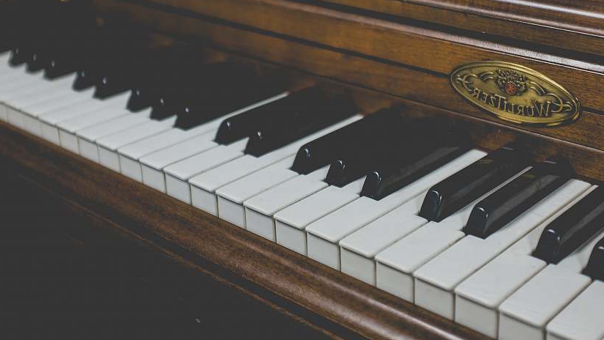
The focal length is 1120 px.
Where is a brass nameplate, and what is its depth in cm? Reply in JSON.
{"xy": [515, 93], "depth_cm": 62.1}
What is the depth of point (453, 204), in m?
0.590
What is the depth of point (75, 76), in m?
0.829
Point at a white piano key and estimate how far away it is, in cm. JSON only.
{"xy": [482, 250], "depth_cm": 55.9}
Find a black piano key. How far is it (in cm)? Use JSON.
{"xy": [384, 149], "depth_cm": 64.1}
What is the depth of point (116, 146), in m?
0.698
